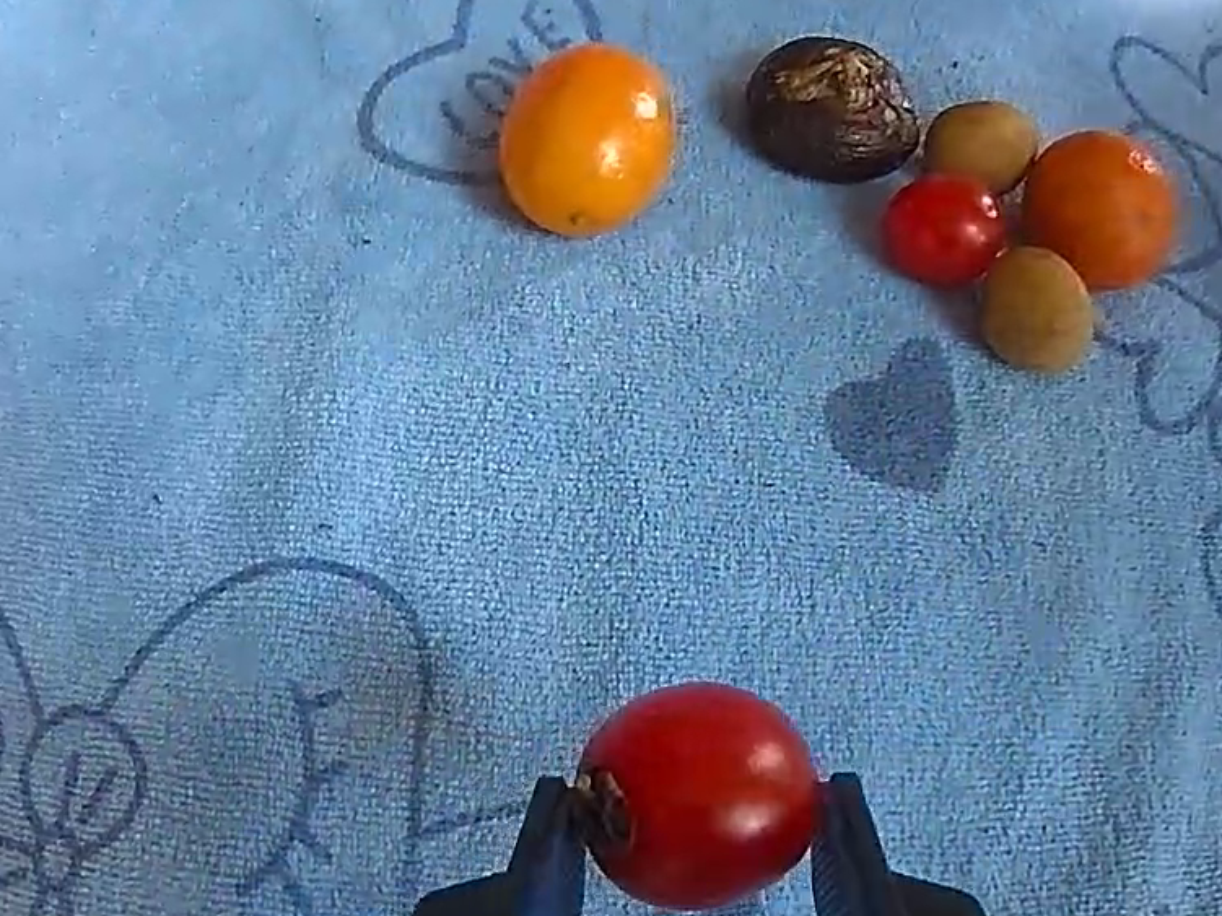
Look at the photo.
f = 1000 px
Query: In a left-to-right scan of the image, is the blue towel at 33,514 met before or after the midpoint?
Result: Before.
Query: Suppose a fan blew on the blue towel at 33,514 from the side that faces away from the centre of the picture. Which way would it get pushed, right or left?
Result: Right.
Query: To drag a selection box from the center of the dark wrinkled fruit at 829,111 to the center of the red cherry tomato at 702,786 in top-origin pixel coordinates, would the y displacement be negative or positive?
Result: Positive.
